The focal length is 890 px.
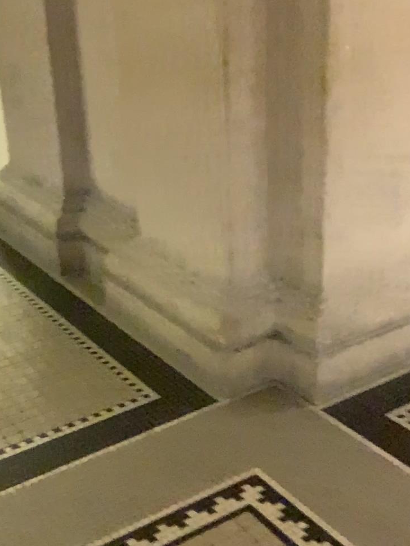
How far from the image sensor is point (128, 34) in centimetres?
267

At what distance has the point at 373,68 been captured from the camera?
237cm

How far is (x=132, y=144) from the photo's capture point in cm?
282

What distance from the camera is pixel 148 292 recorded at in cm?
279

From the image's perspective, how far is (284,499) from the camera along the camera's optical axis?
2.12 m

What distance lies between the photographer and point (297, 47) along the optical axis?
2.34m

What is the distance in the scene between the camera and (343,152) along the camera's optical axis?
2410 mm

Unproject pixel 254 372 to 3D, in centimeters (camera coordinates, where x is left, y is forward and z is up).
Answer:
(-14, 255, -28)

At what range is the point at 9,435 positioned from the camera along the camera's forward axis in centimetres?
240

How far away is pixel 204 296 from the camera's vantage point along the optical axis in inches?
101

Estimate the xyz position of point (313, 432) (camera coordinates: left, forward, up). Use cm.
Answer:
(-29, 239, -42)

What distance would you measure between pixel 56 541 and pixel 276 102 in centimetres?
126

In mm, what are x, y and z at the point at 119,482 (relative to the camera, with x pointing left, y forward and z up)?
(209, 2201, -513)

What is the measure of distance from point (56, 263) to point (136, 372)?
0.80 meters
